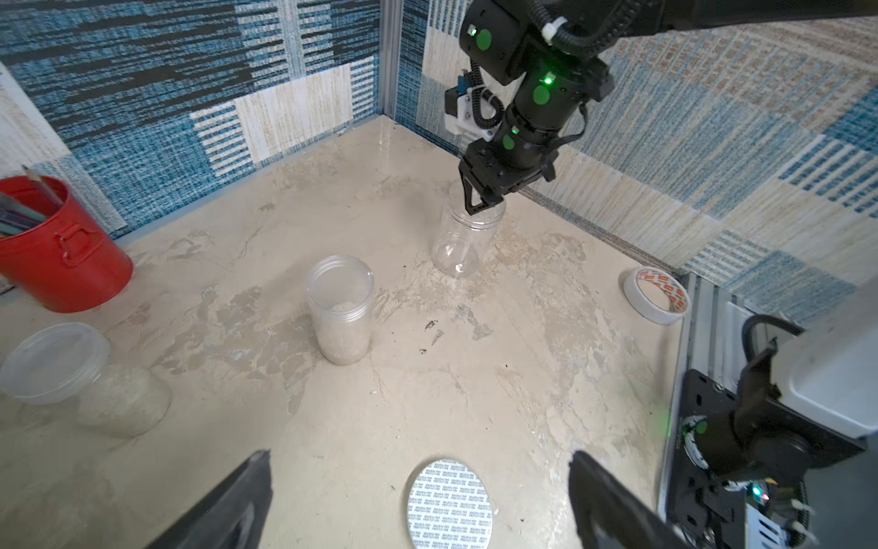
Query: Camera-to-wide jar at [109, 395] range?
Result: about 25.2 cm
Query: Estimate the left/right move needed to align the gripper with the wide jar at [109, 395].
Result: left 25.8 cm
